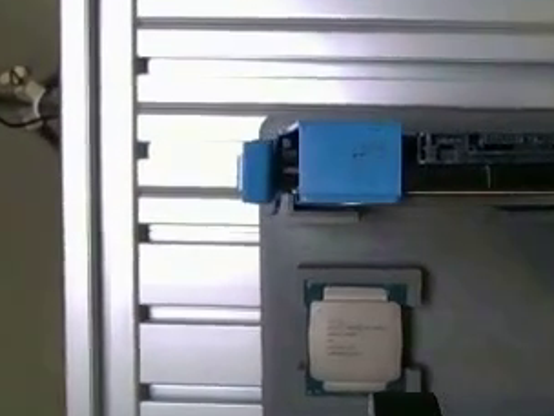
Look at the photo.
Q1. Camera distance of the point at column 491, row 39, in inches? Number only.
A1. 12.7

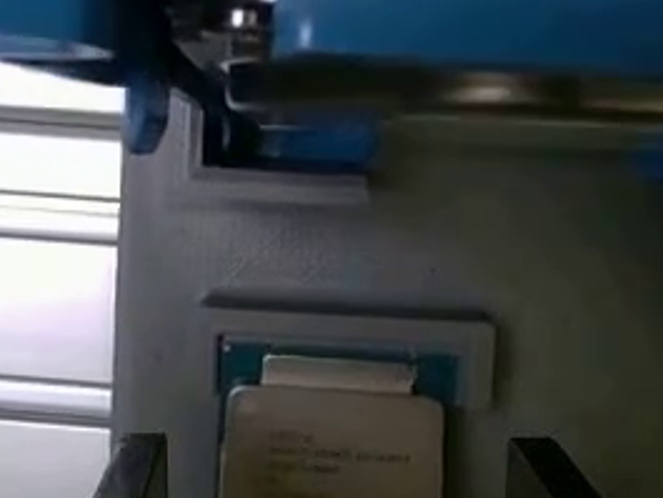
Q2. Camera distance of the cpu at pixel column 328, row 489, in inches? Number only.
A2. 7.4

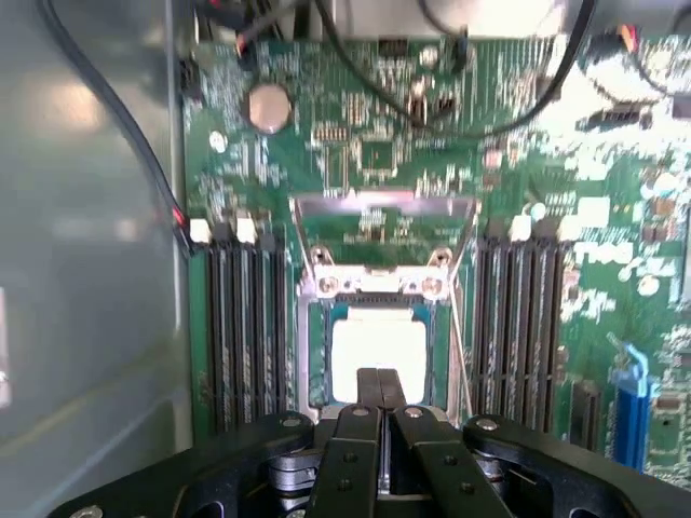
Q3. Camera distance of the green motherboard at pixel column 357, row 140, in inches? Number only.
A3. 7.6

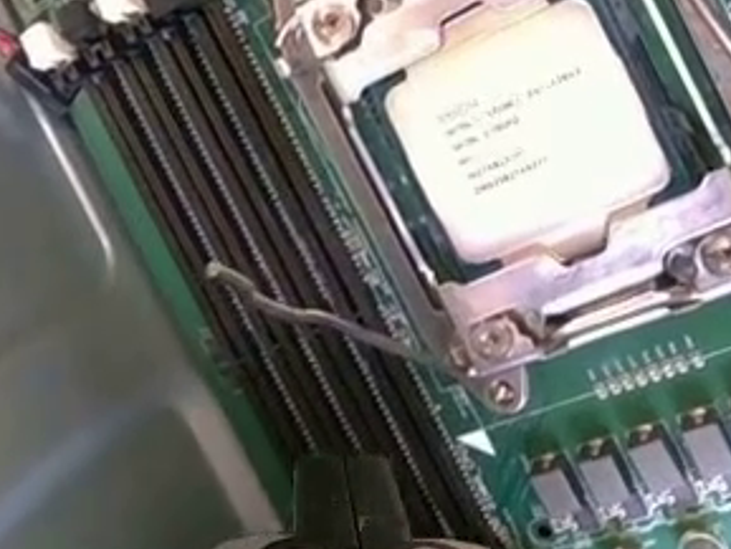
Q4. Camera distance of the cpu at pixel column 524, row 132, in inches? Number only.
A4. 7.4

